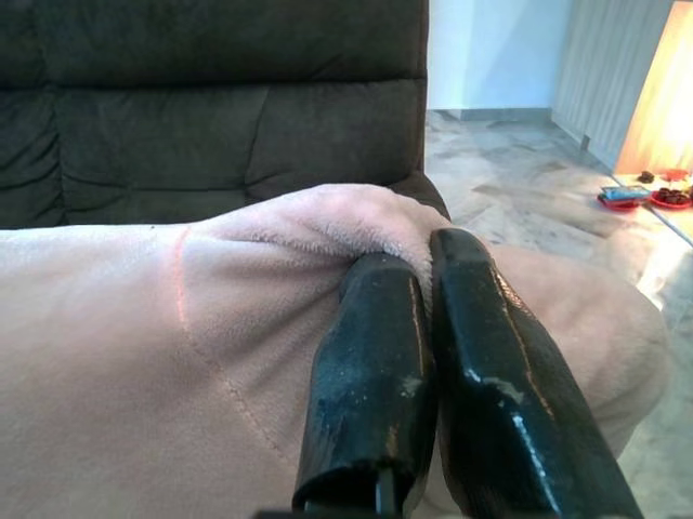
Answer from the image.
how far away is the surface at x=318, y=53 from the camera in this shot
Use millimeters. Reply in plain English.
The estimated depth of the surface at x=318, y=53 from the camera is 773 mm.
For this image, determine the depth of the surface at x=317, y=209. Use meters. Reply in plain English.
In camera coordinates, the surface at x=317, y=209 has a depth of 0.095 m.
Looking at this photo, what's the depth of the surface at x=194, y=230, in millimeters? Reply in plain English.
Along the camera's viewing axis, the surface at x=194, y=230 is 109 mm out.
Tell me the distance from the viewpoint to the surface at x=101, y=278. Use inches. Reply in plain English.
Measured from the camera, the surface at x=101, y=278 is 4.0 in away.
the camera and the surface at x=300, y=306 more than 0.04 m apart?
yep
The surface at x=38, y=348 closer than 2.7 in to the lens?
nope
